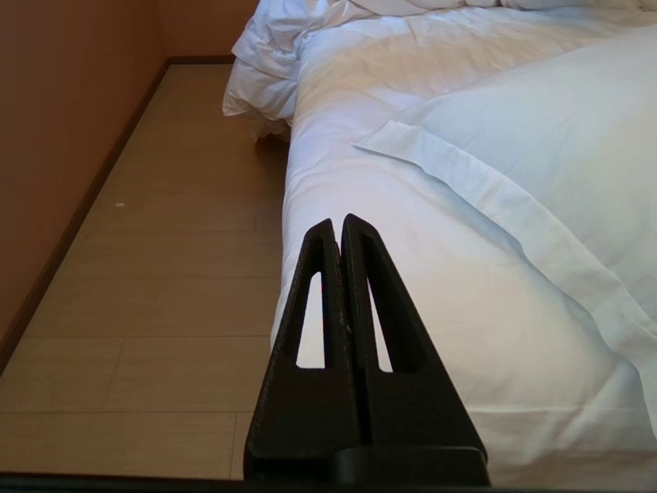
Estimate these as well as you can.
<question>Please compute the straight-line distance between the floor at (168, 260) and the surface at (138, 416).</question>
<answer>0.50 meters</answer>
<question>Guess how far the surface at (395, 229) is from the lens.</question>
<answer>0.52 meters</answer>
<question>The floor at (168, 260) is how far from the camera?</question>
<answer>1.32 meters</answer>
<question>Tell me the distance from the viewpoint to the surface at (25, 29).</question>
<answer>1.17 meters</answer>
<question>Is the surface at (138, 416) nearer the camera than the surface at (75, 96) is? Answer yes or no.</question>
<answer>Yes</answer>
